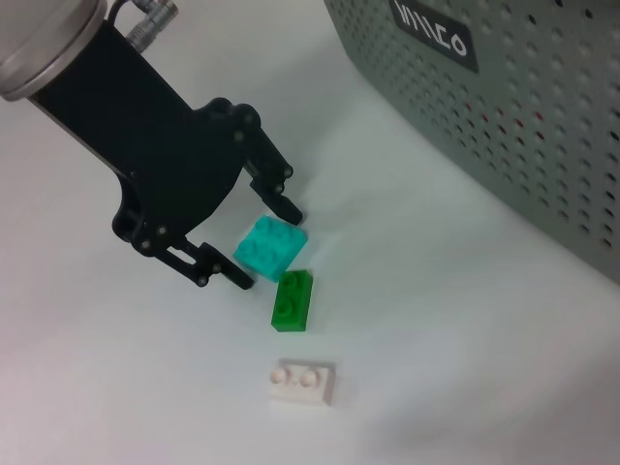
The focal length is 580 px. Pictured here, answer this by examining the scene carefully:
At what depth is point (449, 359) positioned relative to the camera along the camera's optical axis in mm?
264

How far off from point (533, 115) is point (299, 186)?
17.1cm

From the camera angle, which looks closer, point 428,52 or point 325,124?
point 428,52

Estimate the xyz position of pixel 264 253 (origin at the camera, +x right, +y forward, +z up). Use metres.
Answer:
(-0.028, 0.326, -0.010)

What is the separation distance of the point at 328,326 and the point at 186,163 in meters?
0.109

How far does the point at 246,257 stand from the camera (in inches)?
12.94

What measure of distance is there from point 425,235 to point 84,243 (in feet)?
0.773

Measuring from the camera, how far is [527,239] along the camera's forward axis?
0.281 meters

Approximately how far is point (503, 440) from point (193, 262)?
0.196 metres

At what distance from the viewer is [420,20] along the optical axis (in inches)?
9.22

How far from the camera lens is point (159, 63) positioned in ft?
1.600

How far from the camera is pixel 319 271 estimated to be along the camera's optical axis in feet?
1.038

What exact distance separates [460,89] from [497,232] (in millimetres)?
79

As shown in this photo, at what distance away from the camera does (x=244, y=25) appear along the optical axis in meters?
0.471

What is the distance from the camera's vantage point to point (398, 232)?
0.310 metres

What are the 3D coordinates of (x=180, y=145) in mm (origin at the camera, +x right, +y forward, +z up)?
(-56, 244, 37)

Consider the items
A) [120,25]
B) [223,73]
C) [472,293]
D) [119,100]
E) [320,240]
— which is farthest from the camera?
[120,25]

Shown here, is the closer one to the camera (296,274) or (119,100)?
(119,100)

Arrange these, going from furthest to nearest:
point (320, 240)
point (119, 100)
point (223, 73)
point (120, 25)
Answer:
point (120, 25) → point (223, 73) → point (320, 240) → point (119, 100)

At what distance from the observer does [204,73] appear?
17.97 inches

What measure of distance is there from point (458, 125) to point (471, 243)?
0.195 feet

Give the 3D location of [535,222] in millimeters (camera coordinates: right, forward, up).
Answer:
(101, 271, 6)
